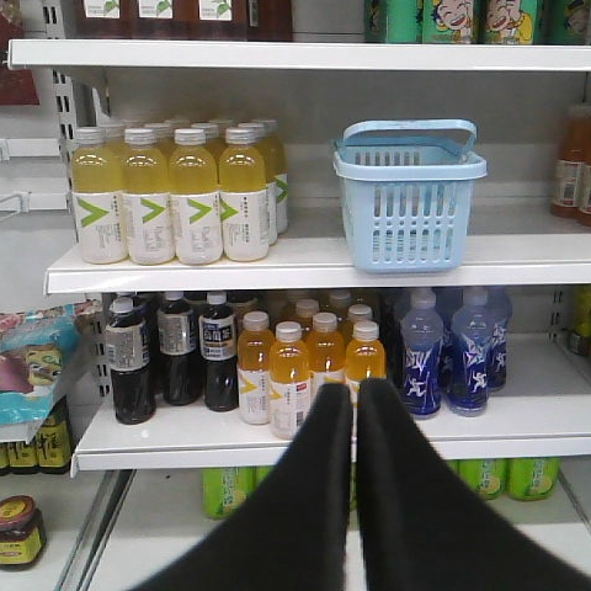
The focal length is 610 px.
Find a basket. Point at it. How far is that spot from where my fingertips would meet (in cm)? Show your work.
Where the fingertips would meet: at (352, 423), depth: about 12.0 cm
Basket: at (406, 181), depth: about 76.6 cm
Ahead = object depth - fingertip depth = 76.6 - 12.0 = 64.6 cm
Right of the fingertips: about 7.0 cm
Down from the fingertips: about -14.4 cm
Distance = sqrt(ahead^2 + right^2 + down^2) = sqrt(64.6^2 + 7.0^2 + (-14.4)^2) = 66.6 cm
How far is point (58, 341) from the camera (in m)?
0.982
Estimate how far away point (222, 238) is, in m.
0.839
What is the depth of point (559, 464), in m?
1.213
